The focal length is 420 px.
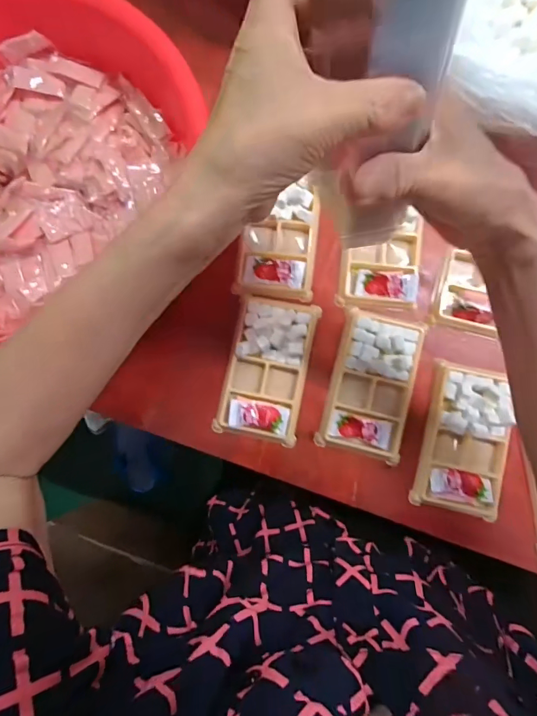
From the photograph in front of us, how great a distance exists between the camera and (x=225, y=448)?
415mm

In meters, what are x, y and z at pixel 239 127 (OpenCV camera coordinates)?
(-0.012, -0.095, 0.174)

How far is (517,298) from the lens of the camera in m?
0.244

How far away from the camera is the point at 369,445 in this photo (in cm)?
40.0

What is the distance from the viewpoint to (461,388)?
1.291 feet

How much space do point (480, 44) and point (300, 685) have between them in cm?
46.5

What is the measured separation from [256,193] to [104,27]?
28.6 centimetres

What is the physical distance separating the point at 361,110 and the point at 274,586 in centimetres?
30.8

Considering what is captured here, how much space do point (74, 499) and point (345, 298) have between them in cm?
76.6

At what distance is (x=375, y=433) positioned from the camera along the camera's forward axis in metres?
0.397

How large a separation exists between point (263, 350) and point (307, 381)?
5.4 cm

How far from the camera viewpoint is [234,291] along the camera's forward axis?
423mm

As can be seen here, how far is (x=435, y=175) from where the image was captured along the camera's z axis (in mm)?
202

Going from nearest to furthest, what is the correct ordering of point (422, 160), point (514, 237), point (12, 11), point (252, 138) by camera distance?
point (252, 138) → point (422, 160) → point (514, 237) → point (12, 11)

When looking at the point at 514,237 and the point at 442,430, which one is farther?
the point at 442,430

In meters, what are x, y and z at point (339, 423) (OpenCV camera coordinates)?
(0.068, 0.063, 0.403)

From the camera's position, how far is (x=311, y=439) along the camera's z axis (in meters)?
0.413

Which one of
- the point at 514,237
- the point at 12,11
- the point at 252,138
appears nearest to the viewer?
the point at 252,138

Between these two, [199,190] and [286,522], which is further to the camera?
[286,522]

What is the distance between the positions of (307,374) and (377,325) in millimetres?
82

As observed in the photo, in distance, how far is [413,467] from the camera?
0.401m

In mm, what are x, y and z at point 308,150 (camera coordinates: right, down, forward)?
(17, -87, 177)
